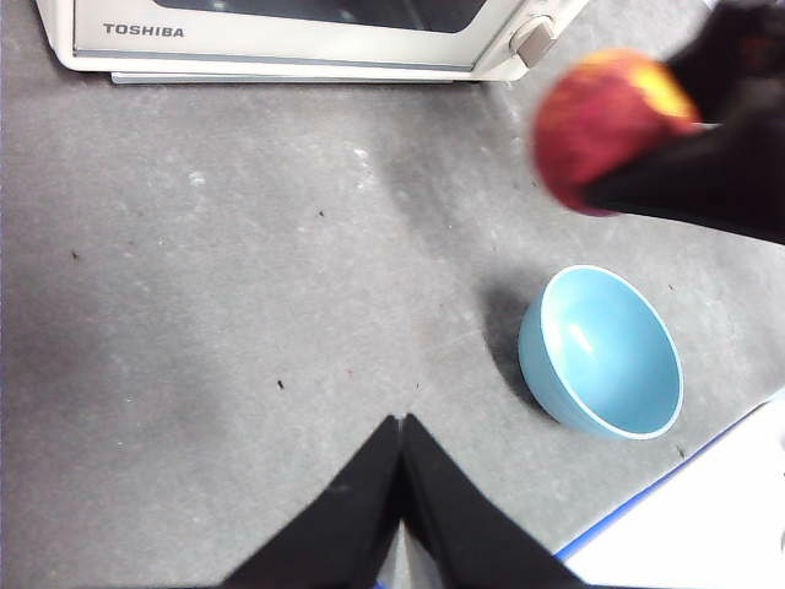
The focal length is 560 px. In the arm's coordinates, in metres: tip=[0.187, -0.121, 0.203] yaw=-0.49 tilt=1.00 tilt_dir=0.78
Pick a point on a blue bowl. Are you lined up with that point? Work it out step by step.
Blue bowl: at (597, 356)
Where the gripper would land if lowered straight down: (237, 554)
Error right in the image ≈ 0.246 m
Error up in the image ≈ 0.151 m
Image right, in the arm's axes = (cos(yaw), sin(yaw)) = (cos(-0.49), sin(-0.49)) = (0.882, -0.471)
Image up, in the arm's axes = (-sin(yaw), cos(yaw)) = (0.471, 0.882)
Move = error right * image right + error up * image up = 0.246 * (0.882, -0.471) + 0.151 * (0.471, 0.882) = (0.288, 0.017) m
Target = tip + move = (0.187, -0.121) + (0.288, 0.017) = (0.475, -0.104) m
Distance to move = sqrt(0.288^2 + 0.017^2) = 0.289 m
Lined up (within 0.02 m)? 0.289 >= 0.02, so no
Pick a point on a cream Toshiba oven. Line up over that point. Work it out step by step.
Cream Toshiba oven: at (137, 39)
Where the gripper would land if lowered straight down: (237, 554)
Error right in the image ≈ -0.106 m
Error up in the image ≈ 0.241 m
Image right, in the arm's axes = (cos(yaw), sin(yaw)) = (cos(-0.49), sin(-0.49)) = (0.882, -0.471)
Image up, in the arm's axes = (-sin(yaw), cos(yaw)) = (0.471, 0.882)
Move = error right * image right + error up * image up = -0.106 * (0.882, -0.471) + 0.241 * (0.471, 0.882) = (0.020, 0.262) m
Target = tip + move = (0.187, -0.121) + (0.020, 0.262) = (0.207, 0.141) m
Distance to move = sqrt(0.020^2 + 0.262^2) = 0.263 m
Lined up already (within 0.02 m)? 0.263 >= 0.02, so no
